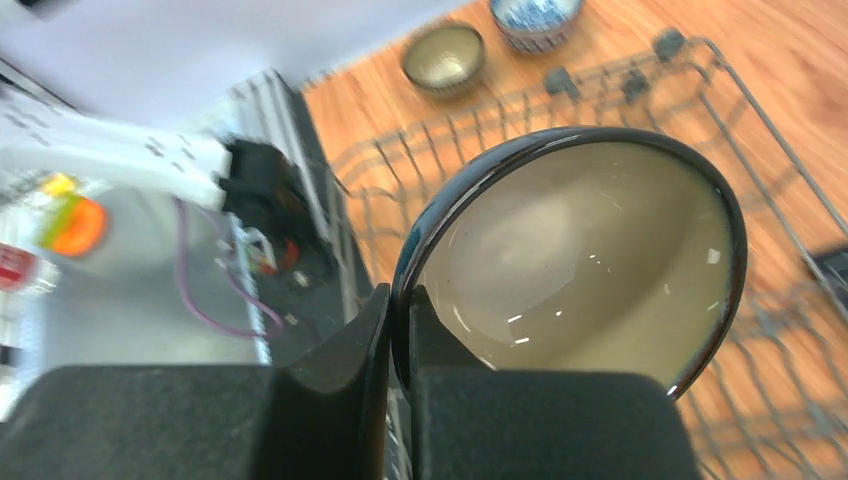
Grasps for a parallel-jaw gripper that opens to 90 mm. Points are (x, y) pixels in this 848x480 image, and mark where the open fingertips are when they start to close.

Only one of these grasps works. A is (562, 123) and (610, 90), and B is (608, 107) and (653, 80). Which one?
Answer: B

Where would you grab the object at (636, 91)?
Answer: [[606, 111], [655, 77]]

